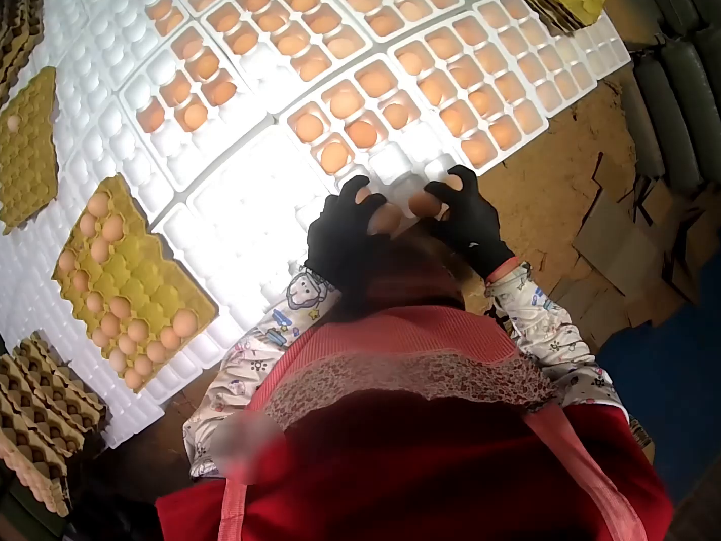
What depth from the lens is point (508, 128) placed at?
45.4cm

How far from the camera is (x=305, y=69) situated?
396 millimetres

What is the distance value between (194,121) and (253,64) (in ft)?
0.412

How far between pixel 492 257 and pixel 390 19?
0.411 metres

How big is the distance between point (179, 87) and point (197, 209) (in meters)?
0.214

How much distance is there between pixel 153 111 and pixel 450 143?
0.481m

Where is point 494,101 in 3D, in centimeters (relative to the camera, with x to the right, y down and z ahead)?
(22.3, -28.4, 43.4)

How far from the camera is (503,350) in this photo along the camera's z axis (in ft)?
0.849

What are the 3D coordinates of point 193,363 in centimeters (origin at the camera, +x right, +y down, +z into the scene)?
(-31.3, 17.4, 50.3)

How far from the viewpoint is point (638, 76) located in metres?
0.909

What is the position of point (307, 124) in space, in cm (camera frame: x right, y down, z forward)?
(-8.2, -21.8, 42.9)

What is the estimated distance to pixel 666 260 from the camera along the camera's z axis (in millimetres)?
1235

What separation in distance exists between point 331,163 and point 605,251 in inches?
64.81

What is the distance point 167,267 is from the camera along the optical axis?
0.419 m

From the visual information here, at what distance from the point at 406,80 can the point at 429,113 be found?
61 millimetres

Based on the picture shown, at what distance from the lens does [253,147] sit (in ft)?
1.330

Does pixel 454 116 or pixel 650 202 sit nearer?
pixel 454 116

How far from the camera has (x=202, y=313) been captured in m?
0.435

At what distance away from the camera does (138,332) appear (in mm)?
430
